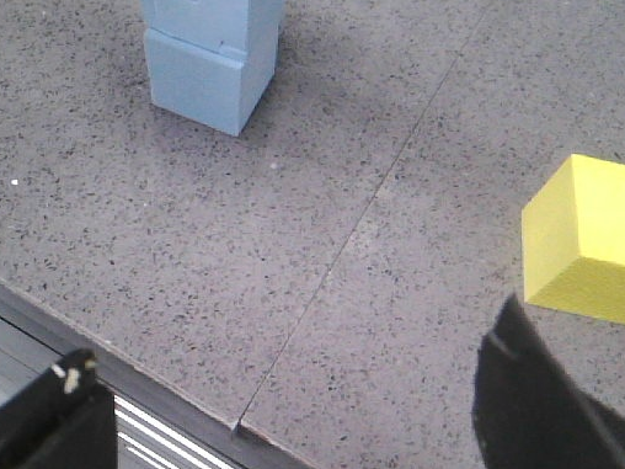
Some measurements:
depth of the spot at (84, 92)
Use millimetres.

371

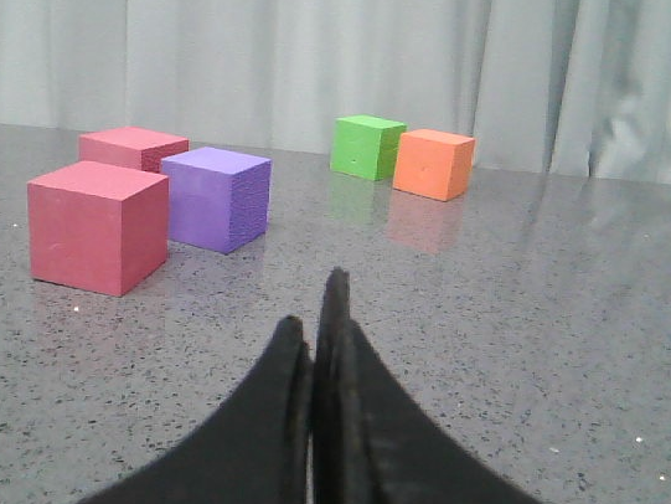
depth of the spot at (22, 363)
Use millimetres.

290

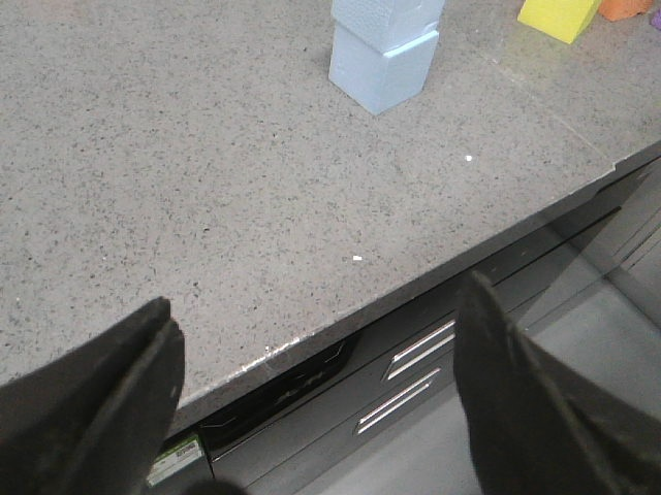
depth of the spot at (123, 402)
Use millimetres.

84

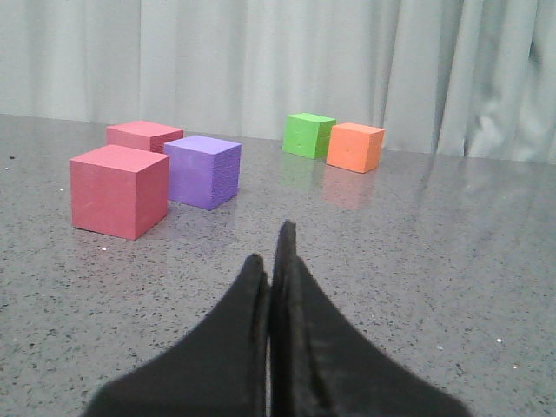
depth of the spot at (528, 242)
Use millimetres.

440

